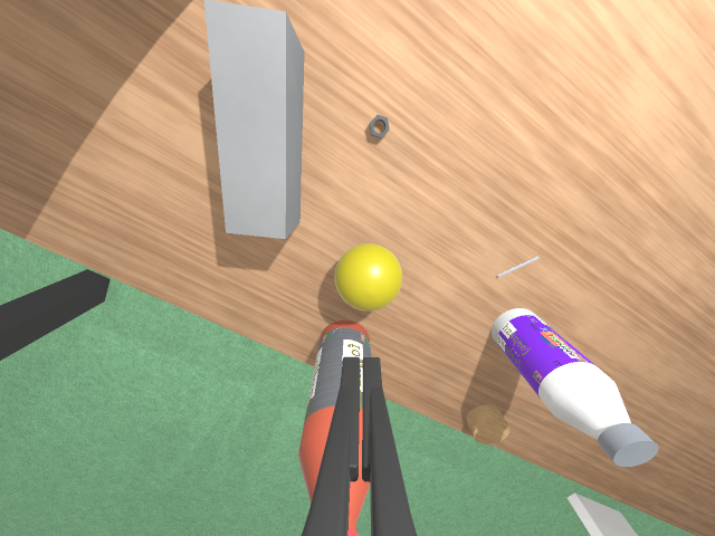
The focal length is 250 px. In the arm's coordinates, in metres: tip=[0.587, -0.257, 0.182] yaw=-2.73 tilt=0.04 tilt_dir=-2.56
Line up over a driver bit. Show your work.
Driver bit: at (518, 266)
Where the gripper would land: (357, 249)
Error right in the picture: about 0.181 m
Error up in the picture: about -0.032 m
Picture right, in the arm's axes = (cos(yaw), sin(yaw)) = (cos(-2.73), sin(-2.73)) = (-0.916, -0.400)
Picture up, in the arm's axes = (-sin(yaw), cos(yaw)) = (0.400, -0.916)
Move = error right * picture right + error up * picture up = 0.181 * (-0.916, -0.400) + (-0.032) * (0.400, -0.916) = (-0.179, -0.043) m
Goal = tip + move = (0.587, -0.257) + (-0.179, -0.043) = (0.408, -0.300) m
Length of the move = sqrt((-0.179)^2 + (-0.043)^2) = 0.184 m
Lined up already (within 0.02 m)? 0.184 >= 0.02, so no
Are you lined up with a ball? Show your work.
Ball: at (368, 277)
Where the gripper would land: (357, 249)
Error right in the picture: about 0.009 m
Error up in the picture: about -0.017 m
Picture right, in the arm's axes = (cos(yaw), sin(yaw)) = (cos(-2.73), sin(-2.73)) = (-0.916, -0.400)
Picture up, in the arm's axes = (-sin(yaw), cos(yaw)) = (0.400, -0.916)
Move = error right * picture right + error up * picture up = 0.009 * (-0.916, -0.400) + (-0.017) * (0.400, -0.916) = (-0.015, 0.012) m
Goal = tip + move = (0.587, -0.257) + (-0.015, 0.012) = (0.572, -0.245) m
Length of the move = sqrt((-0.015)^2 + 0.012^2) = 0.019 m
Lined up (within 0.02 m)? 0.019 < 0.02, so yes
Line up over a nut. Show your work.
Nut: at (385, 126)
Where the gripper would land: (357, 249)
Error right in the picture: about 0.026 m
Error up in the picture: about 0.103 m
Picture right, in the arm's axes = (cos(yaw), sin(yaw)) = (cos(-2.73), sin(-2.73)) = (-0.916, -0.400)
Picture up, in the arm's axes = (-sin(yaw), cos(yaw)) = (0.400, -0.916)
Move = error right * picture right + error up * picture up = 0.026 * (-0.916, -0.400) + 0.103 * (0.400, -0.916) = (0.017, -0.105) m
Goal = tip + move = (0.587, -0.257) + (0.017, -0.105) = (0.604, -0.362) m
Length of the move = sqrt(0.017^2 + (-0.105)^2) = 0.106 m
Lined up already (within 0.02 m)? 0.106 >= 0.02, so no
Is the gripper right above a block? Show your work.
Block: at (257, 116)
Where the gripper would land: (357, 249)
Error right in the picture: about -0.069 m
Error up in the picture: about 0.103 m
Picture right, in the arm's axes = (cos(yaw), sin(yaw)) = (cos(-2.73), sin(-2.73)) = (-0.916, -0.400)
Picture up, in the arm's axes = (-sin(yaw), cos(yaw)) = (0.400, -0.916)
Move = error right * picture right + error up * picture up = -0.069 * (-0.916, -0.400) + 0.103 * (0.400, -0.916) = (0.104, -0.067) m
Goal = tip + move = (0.587, -0.257) + (0.104, -0.067) = (0.691, -0.324) m
Length of the move = sqrt(0.104^2 + (-0.067)^2) = 0.124 m
Lined up (within 0.02 m)? 0.124 >= 0.02, so no
